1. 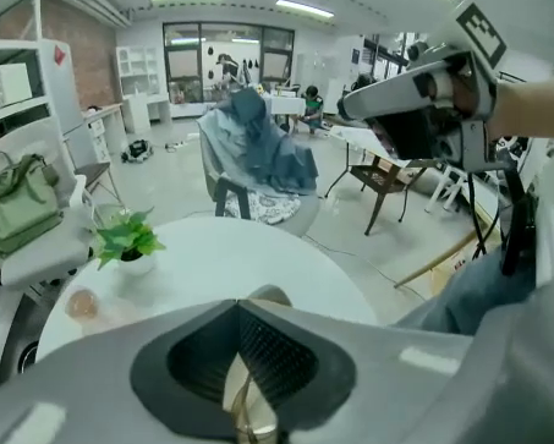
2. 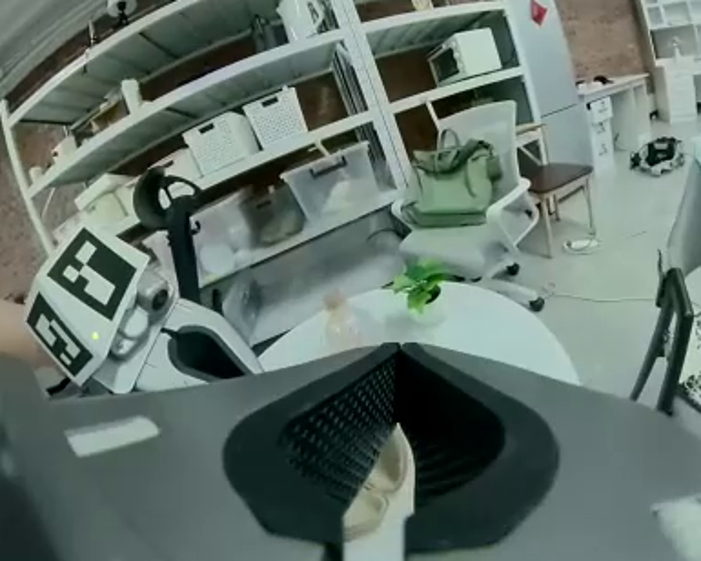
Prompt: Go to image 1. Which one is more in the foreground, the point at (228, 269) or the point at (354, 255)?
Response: the point at (228, 269)

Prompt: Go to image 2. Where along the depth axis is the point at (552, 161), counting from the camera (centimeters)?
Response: 140cm

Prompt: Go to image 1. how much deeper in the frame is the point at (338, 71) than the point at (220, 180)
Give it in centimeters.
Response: 360cm

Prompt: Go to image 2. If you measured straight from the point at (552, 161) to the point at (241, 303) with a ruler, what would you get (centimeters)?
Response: 214cm

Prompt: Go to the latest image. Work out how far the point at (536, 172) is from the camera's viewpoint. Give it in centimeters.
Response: 122cm

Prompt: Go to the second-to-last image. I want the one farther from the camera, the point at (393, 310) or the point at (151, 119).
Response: the point at (151, 119)

